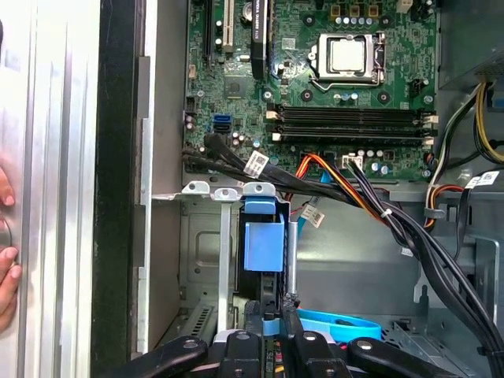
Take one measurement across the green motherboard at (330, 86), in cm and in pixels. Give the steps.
True span ≈ 24.4 cm
Edge pixels: (187, 81), (435, 91)
Span in the image = sqrt((435 - 187)^2 + (91 - 81)^2) = 248 px
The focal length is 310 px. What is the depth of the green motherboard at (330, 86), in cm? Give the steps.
Distance from the camera = focal length * true span / span in the image = 310 * 24.4 / 248 = 30.5 cm
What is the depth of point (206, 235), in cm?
32.3
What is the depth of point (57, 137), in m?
0.334
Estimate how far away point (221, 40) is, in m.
0.303
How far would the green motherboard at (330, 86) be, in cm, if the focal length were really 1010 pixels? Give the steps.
Distance from the camera = focal length * true span / span in the image = 1010 * 24.4 / 248 = 99.4 cm
